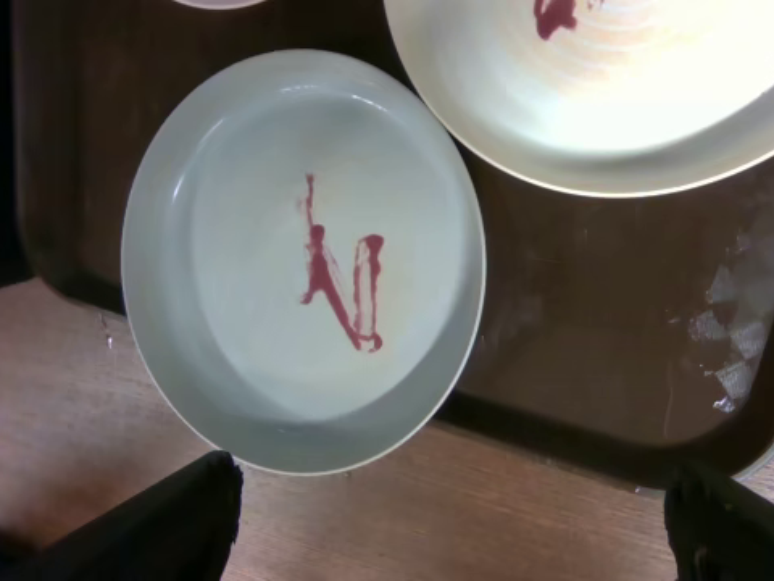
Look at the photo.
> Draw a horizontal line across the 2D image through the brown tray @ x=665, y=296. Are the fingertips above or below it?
Below
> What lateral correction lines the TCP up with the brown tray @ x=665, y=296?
Right: 87 millimeters
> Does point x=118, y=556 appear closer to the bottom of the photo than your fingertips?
Yes
